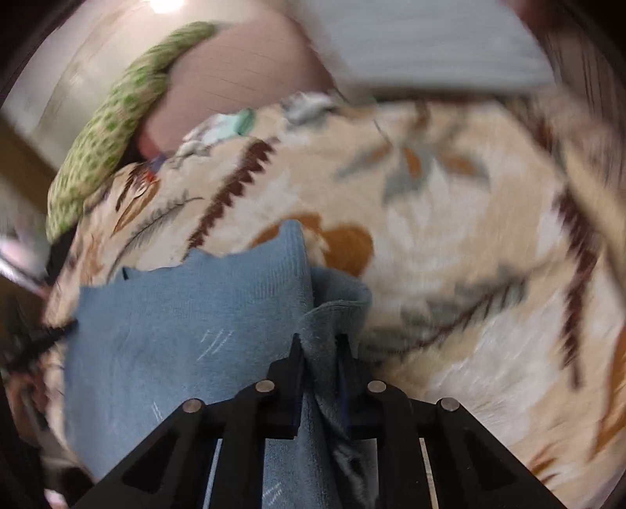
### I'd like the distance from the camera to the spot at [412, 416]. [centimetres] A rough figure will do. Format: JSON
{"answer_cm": 6}

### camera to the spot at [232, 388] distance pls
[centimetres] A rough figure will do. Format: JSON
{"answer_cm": 14}

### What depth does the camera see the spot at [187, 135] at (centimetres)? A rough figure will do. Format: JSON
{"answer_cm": 35}

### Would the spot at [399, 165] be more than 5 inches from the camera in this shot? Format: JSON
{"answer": true}

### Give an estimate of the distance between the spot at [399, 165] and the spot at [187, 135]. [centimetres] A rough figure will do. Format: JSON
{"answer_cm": 39}

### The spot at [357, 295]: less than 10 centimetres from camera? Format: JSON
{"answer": false}

